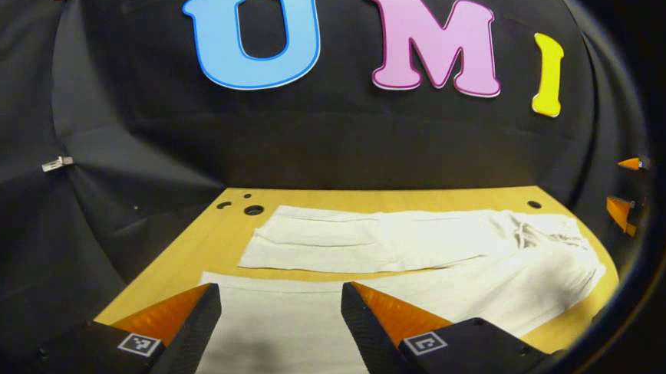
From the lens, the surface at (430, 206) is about 62 cm away.
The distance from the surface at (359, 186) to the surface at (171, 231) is 64 cm.
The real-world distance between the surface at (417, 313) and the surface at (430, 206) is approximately 55 cm.
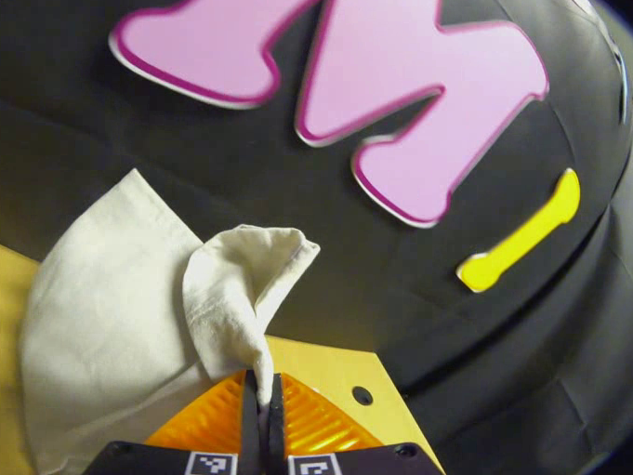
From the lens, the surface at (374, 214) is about 28 cm away.
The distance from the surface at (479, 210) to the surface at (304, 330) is 32 cm.
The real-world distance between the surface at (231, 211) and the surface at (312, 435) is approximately 20 cm.
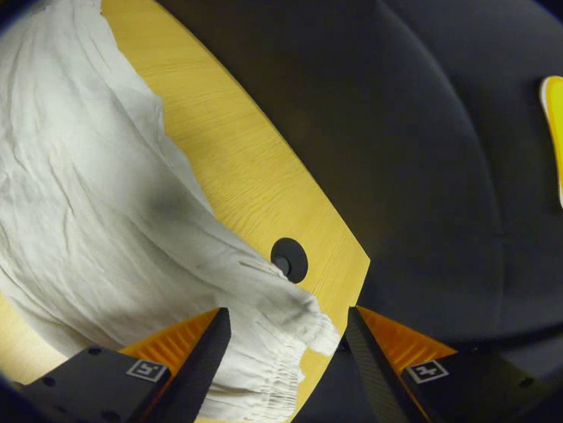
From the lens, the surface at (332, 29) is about 18 cm away.
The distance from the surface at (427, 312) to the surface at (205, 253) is 40 cm.
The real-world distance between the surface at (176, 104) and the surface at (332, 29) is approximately 19 cm.
